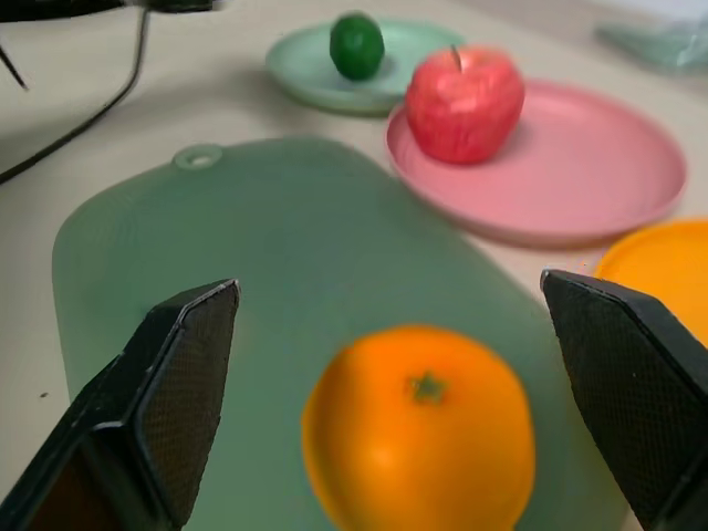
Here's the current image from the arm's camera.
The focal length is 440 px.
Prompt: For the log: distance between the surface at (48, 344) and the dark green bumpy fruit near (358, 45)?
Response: 32.6 cm

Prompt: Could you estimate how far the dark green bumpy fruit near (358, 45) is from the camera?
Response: 38.0 cm

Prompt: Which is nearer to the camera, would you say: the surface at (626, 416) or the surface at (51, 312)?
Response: the surface at (626, 416)

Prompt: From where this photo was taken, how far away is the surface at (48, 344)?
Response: 21.2 cm

